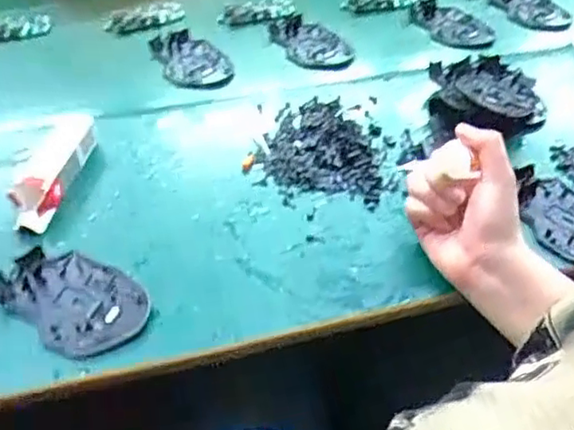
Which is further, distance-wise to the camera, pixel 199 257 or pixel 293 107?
pixel 293 107

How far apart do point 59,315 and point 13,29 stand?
461 mm

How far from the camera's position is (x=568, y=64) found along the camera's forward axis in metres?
0.67

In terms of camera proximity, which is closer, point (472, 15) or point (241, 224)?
point (241, 224)

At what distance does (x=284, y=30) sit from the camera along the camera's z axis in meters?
0.77

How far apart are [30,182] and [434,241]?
32.9 centimetres

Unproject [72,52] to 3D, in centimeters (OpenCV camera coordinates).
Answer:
(-28.0, -21.2, 82.2)

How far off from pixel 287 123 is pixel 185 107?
10.8 cm

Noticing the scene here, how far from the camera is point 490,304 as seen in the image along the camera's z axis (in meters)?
0.45

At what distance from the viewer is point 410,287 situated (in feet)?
1.57

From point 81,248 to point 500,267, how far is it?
327mm

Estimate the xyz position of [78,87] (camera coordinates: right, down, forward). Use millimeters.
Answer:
(-293, -180, 887)

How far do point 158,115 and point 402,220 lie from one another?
26.7 centimetres

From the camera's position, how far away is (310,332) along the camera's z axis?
45.5 cm

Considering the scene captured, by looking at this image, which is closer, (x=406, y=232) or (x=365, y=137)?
(x=406, y=232)

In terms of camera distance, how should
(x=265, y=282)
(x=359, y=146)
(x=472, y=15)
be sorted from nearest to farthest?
(x=265, y=282)
(x=359, y=146)
(x=472, y=15)

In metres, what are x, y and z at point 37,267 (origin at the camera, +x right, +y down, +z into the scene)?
(-0.195, 0.041, 0.496)

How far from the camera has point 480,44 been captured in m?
0.75

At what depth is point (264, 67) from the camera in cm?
69.7

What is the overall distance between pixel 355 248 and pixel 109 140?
250 mm

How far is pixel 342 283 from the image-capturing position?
484 mm

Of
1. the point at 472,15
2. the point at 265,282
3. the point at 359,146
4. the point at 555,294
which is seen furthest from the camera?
the point at 472,15

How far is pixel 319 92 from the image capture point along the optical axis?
652mm
